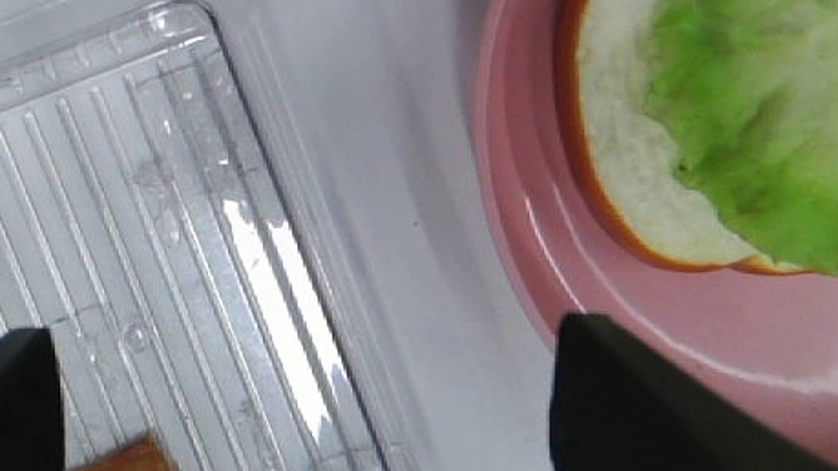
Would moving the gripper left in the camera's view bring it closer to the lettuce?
no
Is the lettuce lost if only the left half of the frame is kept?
yes
